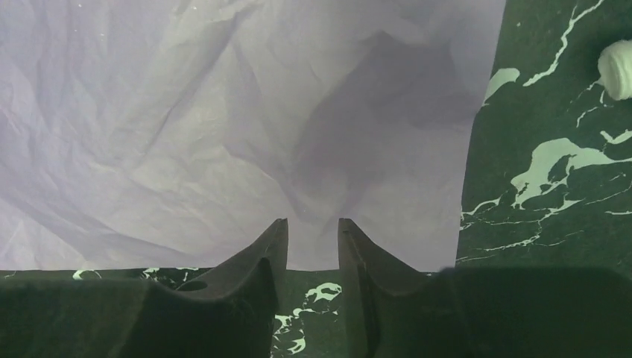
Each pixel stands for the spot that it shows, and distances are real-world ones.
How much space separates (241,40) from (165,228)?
5.23 inches

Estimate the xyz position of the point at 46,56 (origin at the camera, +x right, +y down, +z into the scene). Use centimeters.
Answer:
(-13.3, -6.2, 15.7)

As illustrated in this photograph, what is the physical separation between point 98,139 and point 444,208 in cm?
19.4

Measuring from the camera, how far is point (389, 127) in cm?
15.0

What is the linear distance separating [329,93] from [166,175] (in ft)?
0.351

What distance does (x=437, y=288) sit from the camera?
0.036m

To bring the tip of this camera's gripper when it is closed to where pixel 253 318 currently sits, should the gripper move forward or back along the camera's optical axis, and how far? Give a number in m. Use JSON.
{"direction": "back", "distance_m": 0.084}

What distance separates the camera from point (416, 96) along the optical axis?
0.461 ft

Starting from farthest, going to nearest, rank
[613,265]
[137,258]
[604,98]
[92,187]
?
[137,258]
[92,187]
[613,265]
[604,98]

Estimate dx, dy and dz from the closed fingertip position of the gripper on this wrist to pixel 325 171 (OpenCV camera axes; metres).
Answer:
(0.006, -0.025, 0.019)

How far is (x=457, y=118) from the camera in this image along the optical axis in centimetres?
14.3

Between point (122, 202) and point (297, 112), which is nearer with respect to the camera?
point (297, 112)

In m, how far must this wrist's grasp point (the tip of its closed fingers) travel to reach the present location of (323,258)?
0.062

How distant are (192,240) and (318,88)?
0.133 metres

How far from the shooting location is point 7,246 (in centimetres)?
25.0

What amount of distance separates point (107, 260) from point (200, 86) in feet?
0.548

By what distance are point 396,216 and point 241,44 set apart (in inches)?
4.57

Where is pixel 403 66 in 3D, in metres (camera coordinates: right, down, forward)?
(0.036, -0.049, 0.135)

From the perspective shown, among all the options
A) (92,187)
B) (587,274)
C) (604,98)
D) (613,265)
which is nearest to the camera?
(587,274)

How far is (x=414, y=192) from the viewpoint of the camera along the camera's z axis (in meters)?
0.167

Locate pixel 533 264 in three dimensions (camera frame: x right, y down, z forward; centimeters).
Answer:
(12.3, 4.6, 18.2)

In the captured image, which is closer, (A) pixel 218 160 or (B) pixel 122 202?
(A) pixel 218 160

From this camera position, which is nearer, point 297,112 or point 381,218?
point 297,112

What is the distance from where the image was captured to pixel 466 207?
168 mm

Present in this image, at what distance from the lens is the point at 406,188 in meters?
0.167

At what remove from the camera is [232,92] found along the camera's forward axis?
153mm

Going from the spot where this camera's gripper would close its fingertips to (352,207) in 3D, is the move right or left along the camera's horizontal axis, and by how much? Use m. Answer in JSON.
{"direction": "right", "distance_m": 0.022}
